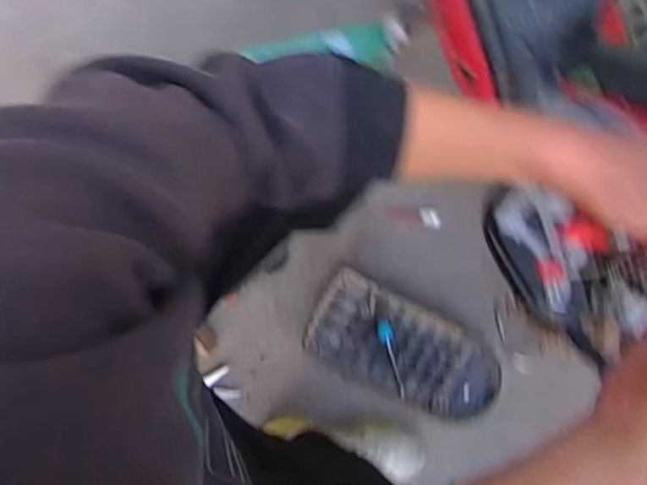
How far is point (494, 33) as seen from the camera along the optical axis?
2.157 ft

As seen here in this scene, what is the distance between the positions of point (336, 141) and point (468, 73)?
1.374 ft

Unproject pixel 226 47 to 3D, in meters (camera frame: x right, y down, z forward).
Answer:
(-0.166, -0.332, 0.985)

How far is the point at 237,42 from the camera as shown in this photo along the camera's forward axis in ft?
3.225

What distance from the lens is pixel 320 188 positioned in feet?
1.242

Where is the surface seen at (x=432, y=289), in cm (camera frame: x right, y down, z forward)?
(18.7, 8.1, 100.8)

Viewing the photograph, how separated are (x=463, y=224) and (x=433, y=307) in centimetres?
15.4

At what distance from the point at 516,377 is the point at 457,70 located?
539 mm

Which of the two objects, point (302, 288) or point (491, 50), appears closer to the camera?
point (491, 50)

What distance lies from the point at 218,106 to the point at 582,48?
17.60 inches

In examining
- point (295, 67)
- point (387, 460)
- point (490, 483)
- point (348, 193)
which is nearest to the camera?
point (295, 67)

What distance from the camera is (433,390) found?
3.160 feet

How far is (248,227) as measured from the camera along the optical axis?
0.526 metres

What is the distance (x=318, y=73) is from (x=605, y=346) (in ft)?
1.840

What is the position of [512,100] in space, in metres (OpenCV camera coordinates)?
(0.216, -0.163, 0.671)

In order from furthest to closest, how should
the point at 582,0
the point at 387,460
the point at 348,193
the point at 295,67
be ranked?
the point at 387,460, the point at 582,0, the point at 348,193, the point at 295,67

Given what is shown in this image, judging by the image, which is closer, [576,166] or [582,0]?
[576,166]

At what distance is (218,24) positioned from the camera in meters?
0.992

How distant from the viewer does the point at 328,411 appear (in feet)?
3.178

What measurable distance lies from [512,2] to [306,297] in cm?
54.3

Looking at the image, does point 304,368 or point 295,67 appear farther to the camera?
point 304,368

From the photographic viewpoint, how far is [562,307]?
2.291ft

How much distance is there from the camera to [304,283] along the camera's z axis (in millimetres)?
980
